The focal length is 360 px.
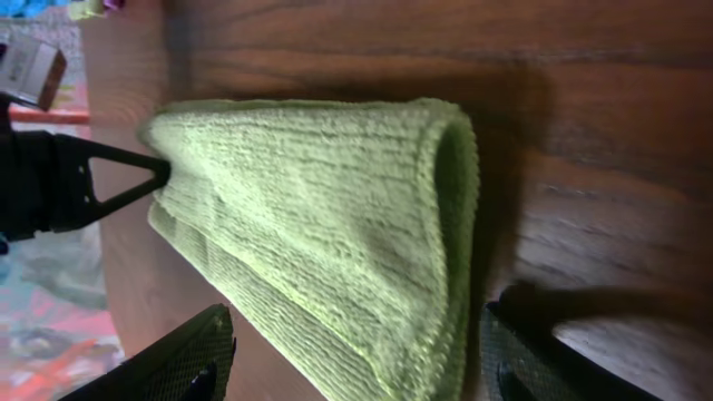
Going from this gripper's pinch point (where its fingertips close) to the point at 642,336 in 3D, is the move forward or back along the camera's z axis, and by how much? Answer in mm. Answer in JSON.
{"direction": "back", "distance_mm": 25}

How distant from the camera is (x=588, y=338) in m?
0.077

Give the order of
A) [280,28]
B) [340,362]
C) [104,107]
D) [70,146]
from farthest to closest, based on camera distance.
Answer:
1. [104,107]
2. [70,146]
3. [280,28]
4. [340,362]

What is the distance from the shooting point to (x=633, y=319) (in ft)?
0.231

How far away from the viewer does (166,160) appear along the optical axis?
28.4 cm

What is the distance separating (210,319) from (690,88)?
4.08 inches

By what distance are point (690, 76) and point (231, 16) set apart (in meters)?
0.195

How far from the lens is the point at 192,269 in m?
0.294

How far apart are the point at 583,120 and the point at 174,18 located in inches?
11.21

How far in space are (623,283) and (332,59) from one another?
10.9 centimetres

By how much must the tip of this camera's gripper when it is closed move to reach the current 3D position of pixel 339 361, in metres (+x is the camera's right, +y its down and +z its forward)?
(-0.005, 0.025, 0.037)

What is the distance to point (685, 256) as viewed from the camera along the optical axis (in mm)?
64

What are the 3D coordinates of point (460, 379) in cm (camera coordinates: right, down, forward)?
(2.9, 4.9, 9.9)

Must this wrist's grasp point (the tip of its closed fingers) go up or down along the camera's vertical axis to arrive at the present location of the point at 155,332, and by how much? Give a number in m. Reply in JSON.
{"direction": "down", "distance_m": 0.130}

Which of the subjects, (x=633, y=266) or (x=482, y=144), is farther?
(x=482, y=144)

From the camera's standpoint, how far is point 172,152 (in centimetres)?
25.5

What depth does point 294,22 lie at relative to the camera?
14.7 cm

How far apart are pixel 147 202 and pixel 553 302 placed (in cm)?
40.6

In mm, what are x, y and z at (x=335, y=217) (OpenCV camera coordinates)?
(-6, 6, 118)

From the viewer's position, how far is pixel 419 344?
9.5 cm

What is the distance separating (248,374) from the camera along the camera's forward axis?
226 millimetres

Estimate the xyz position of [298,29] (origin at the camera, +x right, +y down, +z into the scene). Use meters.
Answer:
(-0.022, -0.069, 0.146)

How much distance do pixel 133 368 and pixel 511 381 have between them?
7.8 cm

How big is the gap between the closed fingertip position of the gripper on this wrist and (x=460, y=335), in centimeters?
2.9

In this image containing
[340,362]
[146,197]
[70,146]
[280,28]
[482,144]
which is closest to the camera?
[482,144]

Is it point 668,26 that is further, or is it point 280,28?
point 280,28
